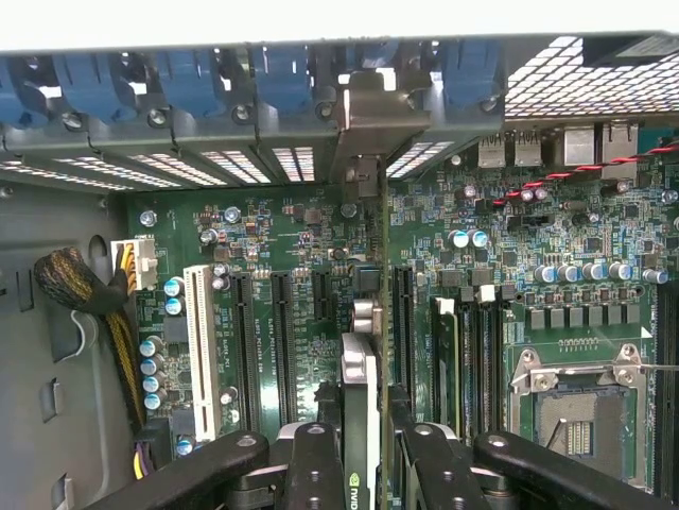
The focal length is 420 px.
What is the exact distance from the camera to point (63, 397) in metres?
0.16

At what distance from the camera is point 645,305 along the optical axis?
8.82 inches

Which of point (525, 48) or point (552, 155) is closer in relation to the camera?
point (525, 48)

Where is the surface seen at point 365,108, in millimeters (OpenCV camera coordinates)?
(7, -37, 101)

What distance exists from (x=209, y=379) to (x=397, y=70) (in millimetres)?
166

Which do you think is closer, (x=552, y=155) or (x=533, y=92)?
(x=533, y=92)

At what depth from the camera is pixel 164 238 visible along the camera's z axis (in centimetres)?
21.0

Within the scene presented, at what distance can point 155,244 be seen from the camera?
210 mm

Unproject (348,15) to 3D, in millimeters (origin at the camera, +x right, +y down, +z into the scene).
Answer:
(1, -36, 60)

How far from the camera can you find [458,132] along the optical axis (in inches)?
4.30

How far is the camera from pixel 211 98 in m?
0.09

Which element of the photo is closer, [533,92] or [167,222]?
[533,92]

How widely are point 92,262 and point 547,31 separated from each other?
19.4cm

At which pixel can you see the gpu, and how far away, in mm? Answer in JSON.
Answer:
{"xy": [360, 394], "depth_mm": 133}

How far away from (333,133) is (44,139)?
0.07 meters

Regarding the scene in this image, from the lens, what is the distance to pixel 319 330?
217mm

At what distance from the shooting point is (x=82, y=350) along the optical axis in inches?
6.62

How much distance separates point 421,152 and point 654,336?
0.19 metres
